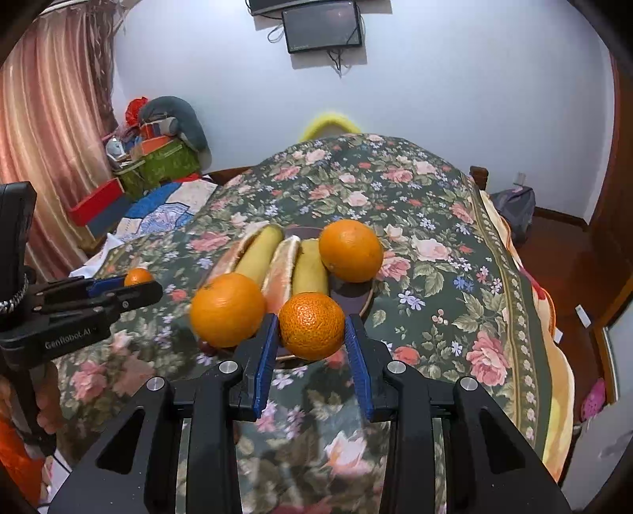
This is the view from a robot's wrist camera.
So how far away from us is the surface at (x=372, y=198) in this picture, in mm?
The surface at (x=372, y=198) sits about 413 mm away.
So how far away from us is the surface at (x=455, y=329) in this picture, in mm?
The surface at (x=455, y=329) sits about 204 mm away.
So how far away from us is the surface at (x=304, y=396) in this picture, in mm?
The surface at (x=304, y=396) sits about 171 mm away.
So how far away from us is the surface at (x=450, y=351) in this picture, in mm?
The surface at (x=450, y=351) sits about 189 mm away.
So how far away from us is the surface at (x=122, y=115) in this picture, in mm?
The surface at (x=122, y=115) sits about 1329 mm away.
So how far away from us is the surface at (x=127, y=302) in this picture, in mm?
The surface at (x=127, y=302) sits about 139 mm away.
